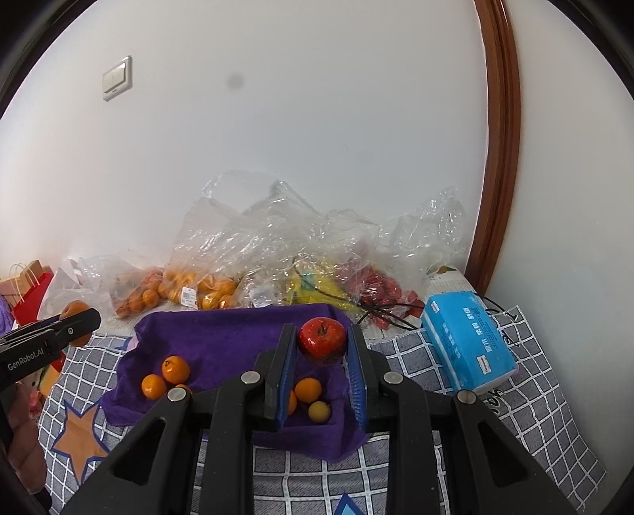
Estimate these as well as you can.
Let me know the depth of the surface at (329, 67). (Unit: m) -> About 0.31 metres.
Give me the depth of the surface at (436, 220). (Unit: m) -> About 0.39 metres.
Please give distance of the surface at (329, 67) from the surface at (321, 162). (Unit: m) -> About 0.18 metres.
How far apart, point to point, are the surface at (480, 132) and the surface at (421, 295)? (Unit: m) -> About 0.38 metres.
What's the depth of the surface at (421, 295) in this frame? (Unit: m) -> About 0.42 metres.
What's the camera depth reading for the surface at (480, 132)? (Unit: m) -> About 0.38 metres.
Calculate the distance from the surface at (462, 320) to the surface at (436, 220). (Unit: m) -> About 0.19 metres.
